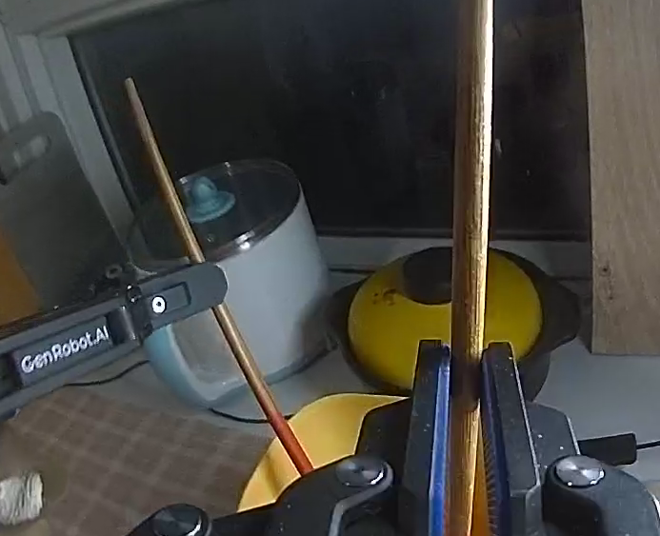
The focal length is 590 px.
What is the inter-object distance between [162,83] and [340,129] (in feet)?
0.760

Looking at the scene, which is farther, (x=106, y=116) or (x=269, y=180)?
(x=106, y=116)

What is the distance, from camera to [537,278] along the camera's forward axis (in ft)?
1.444

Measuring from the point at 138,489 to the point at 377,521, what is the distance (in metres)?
0.461

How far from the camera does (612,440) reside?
366mm

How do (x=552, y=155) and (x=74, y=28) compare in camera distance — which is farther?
(x=74, y=28)

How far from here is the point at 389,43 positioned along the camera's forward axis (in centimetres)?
50.7

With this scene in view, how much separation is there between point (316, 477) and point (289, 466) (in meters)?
0.224

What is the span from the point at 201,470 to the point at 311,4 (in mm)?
428

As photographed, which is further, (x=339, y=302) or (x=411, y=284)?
(x=339, y=302)

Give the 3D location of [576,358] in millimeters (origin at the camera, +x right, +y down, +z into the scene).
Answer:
(206, 81, 465)

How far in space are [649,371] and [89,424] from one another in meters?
0.529

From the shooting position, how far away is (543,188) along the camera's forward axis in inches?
21.10

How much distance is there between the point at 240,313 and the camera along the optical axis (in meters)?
0.484

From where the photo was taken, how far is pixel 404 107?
0.543 metres

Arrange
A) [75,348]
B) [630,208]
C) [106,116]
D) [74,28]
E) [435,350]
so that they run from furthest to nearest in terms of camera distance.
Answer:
[106,116] > [74,28] > [630,208] > [75,348] > [435,350]

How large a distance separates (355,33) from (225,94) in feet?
0.585

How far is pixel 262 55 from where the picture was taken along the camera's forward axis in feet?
1.871

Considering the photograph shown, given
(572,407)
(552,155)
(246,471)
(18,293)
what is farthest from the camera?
(18,293)

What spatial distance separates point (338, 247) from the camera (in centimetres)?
66.1

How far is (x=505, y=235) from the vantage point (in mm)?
588

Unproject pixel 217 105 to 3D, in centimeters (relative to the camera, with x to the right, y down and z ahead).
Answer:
(-13.1, -17.8, 63.6)

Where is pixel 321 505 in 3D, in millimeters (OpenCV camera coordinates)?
(-2, 33, 76)
